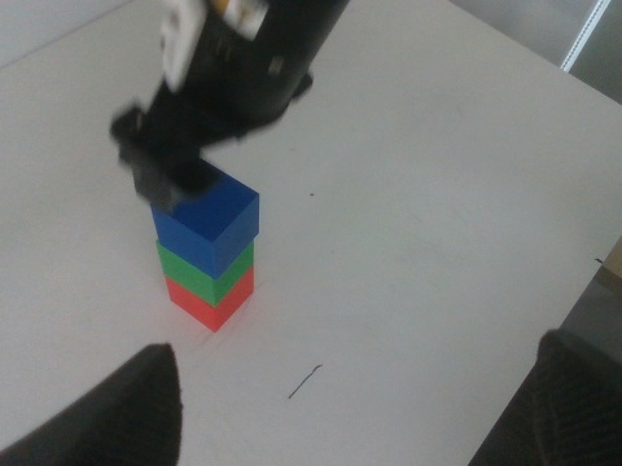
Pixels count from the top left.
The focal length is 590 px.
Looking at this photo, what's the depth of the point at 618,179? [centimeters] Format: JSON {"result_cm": 61.6}
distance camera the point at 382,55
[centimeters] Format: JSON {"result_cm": 71.5}
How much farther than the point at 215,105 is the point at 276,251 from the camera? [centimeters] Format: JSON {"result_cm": 28.7}
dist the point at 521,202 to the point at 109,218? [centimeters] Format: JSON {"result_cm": 41.1}
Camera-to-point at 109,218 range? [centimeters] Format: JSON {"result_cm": 57.5}
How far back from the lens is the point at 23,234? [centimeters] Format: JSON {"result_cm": 56.3}
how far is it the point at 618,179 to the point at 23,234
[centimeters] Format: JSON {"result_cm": 60.1}
